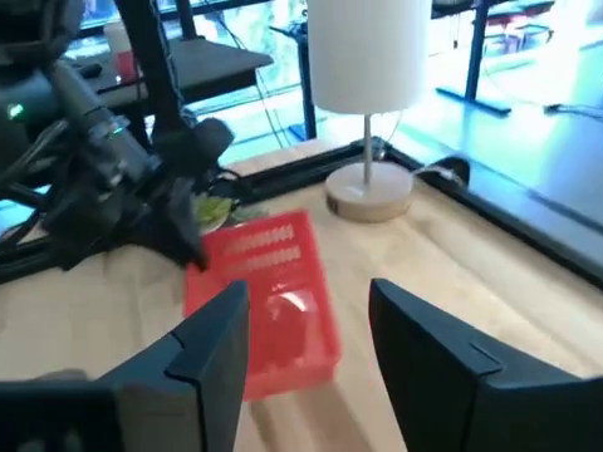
depth to pixel (82, 308) (cm): 53.4
camera-to-pixel (578, 216) distance (cm): 212.6
pixel (587, 294) ↔ pixel (221, 427) distance (cm): 52.9
pixel (402, 274) to pixel (374, 394) straight line (cm): 17.9
pixel (221, 427) camera range (cm): 7.2
camera range to pixel (374, 394) (cm): 39.7
line length pixel (268, 40) to pixel (578, 216) (cm): 266.4
